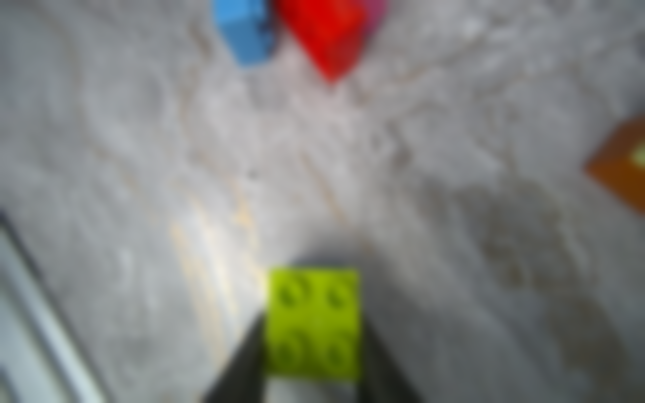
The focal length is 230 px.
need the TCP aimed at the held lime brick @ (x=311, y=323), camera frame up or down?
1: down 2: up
2
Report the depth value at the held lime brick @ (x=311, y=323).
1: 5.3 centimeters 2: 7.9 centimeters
2
